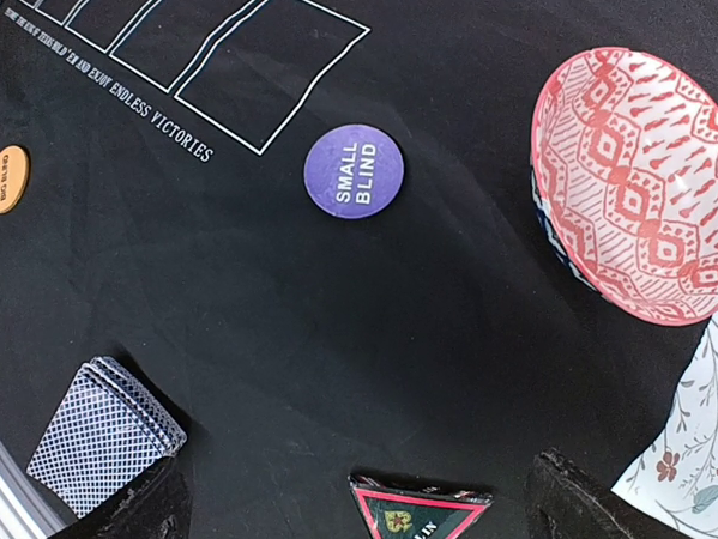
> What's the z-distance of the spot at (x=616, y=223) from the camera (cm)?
17.0 centimetres or so.
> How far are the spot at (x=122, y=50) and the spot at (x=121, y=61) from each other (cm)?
About 1.0 centimetres apart.
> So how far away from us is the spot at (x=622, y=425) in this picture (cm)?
It's 16.6 centimetres away.
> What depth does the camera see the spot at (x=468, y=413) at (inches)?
6.8 inches or so.
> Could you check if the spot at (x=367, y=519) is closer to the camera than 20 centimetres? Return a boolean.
True
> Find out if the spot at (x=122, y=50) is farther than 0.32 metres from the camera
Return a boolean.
False
